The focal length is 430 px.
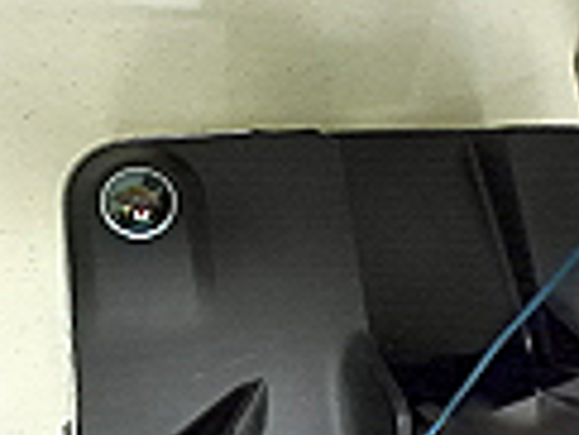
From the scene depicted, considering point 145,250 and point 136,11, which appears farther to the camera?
point 136,11

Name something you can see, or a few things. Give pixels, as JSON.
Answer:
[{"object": "thin blue cable", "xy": [538, 303]}]

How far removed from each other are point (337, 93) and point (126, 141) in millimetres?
441

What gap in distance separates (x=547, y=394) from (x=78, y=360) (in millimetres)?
307

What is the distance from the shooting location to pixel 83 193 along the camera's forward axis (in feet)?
1.09

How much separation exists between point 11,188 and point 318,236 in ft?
1.42

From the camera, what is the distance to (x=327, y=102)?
0.70 meters

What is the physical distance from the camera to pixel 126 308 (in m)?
0.33

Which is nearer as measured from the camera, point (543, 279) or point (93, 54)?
point (543, 279)

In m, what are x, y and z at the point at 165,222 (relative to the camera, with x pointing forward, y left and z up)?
(0.339, 0.093, -0.004)

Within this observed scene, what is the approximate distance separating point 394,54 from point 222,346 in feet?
1.98

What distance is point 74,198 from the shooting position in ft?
1.09

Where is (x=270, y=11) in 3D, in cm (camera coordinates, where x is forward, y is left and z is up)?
(69.0, 2.9, 32.6)

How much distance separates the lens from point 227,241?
356mm

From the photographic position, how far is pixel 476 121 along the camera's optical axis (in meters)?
0.78

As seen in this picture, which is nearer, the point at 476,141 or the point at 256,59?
the point at 476,141

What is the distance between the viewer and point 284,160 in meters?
0.38

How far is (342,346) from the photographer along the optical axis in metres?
0.35
